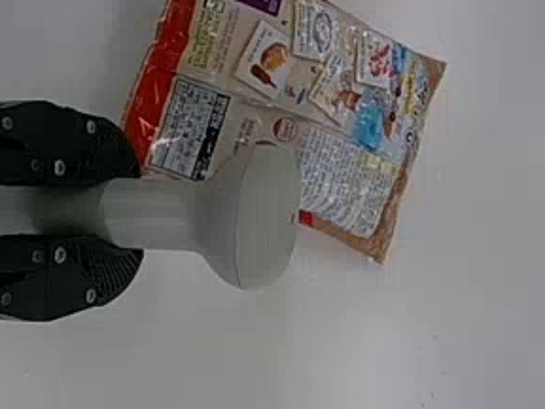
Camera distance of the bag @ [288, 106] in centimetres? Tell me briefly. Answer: 26.4 cm.
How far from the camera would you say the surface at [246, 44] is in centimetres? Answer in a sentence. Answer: It's about 25.5 cm away.
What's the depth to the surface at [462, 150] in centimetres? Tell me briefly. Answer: Roughly 39.0 cm.
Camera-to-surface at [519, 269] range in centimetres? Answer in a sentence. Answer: I'd say 41.3 cm.
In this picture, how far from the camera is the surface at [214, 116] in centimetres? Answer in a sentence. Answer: It's 25.5 cm away.
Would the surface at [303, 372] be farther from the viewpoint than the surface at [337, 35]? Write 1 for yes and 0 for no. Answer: 1
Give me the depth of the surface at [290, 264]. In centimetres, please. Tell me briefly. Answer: Depth: 32.1 cm.
